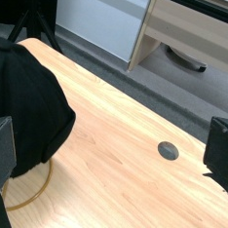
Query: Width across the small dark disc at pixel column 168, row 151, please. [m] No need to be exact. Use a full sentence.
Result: To grasp the small dark disc at pixel column 168, row 151, the gripper must open about 0.05 metres.
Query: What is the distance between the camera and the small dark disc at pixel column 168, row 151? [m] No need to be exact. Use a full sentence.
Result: The z-distance from the camera to the small dark disc at pixel column 168, row 151 is 0.48 metres.
